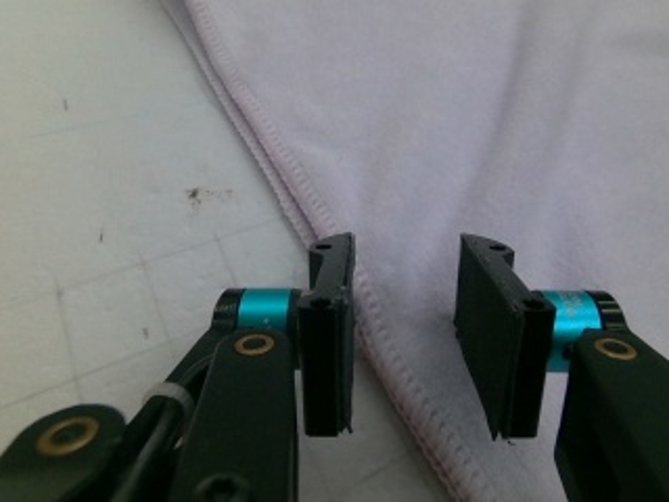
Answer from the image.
1. Say which is more distant from the camera: the spot at pixel x=448, y=448 or the spot at pixel x=611, y=212.
spot at pixel x=611, y=212
2. what depth is the spot at pixel x=101, y=377 at
Report lengths in inches.
4.1
3. Where along the depth axis is the spot at pixel x=262, y=36, counting from the camera in inches?
7.3
4. distance camera the spot at pixel x=297, y=126
Report lengths in inches.
6.2
5. Depth order question: does the spot at pixel x=90, y=239 come after the spot at pixel x=191, y=360 going away from the camera?
Yes.
6. Estimate the true distance between the spot at pixel x=191, y=360 and the spot at pixel x=262, y=36. Report lengths in inches.
6.1
7. How far from the spot at pixel x=448, y=448 is the spot at pixel x=297, y=126 in inches?
4.5
